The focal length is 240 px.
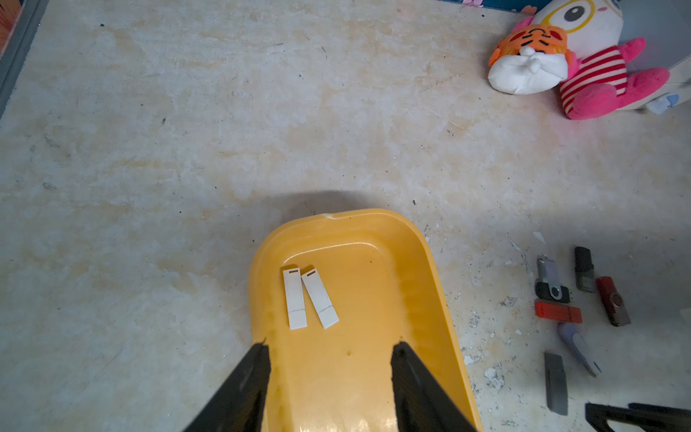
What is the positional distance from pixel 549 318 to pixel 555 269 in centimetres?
5.7

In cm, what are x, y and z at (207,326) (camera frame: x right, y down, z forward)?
(-12.6, 10.1, 23.6)

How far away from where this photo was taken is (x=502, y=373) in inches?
10.40

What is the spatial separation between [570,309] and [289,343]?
13.17 inches

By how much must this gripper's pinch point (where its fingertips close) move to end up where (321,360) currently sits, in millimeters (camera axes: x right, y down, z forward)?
(-14, 83, 144)

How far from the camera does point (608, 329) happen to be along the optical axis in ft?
0.983

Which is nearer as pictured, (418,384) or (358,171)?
(418,384)

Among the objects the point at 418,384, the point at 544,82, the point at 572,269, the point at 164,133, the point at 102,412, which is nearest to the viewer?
the point at 418,384

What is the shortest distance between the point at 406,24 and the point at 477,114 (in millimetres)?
189

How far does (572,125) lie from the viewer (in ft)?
1.297

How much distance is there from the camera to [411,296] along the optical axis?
0.821 feet

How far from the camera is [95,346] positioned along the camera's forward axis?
220 millimetres

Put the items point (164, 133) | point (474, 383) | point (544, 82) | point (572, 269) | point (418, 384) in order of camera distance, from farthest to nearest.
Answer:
1. point (544, 82)
2. point (572, 269)
3. point (164, 133)
4. point (474, 383)
5. point (418, 384)

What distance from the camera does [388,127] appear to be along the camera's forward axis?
0.339 metres

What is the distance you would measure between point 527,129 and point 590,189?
0.401 ft

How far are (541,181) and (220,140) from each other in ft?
1.462

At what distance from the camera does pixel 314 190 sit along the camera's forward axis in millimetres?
294

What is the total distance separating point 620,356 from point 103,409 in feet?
1.803

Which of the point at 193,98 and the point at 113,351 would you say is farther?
the point at 193,98

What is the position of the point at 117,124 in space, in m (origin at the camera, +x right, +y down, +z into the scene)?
(-0.258, -0.102, 0.285)

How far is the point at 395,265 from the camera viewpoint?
27.2 centimetres

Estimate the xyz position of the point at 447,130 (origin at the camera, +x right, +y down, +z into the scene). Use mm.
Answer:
(163, -118, 354)

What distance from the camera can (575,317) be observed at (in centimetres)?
29.1

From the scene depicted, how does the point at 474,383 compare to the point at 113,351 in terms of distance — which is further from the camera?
the point at 474,383

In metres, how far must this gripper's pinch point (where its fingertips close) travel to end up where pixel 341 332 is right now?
0.165

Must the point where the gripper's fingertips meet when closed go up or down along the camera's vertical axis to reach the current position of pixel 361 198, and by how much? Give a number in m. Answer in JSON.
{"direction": "up", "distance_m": 0.071}

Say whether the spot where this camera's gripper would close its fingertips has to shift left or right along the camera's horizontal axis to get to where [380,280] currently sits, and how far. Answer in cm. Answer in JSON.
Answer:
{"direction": "right", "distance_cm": 4.9}
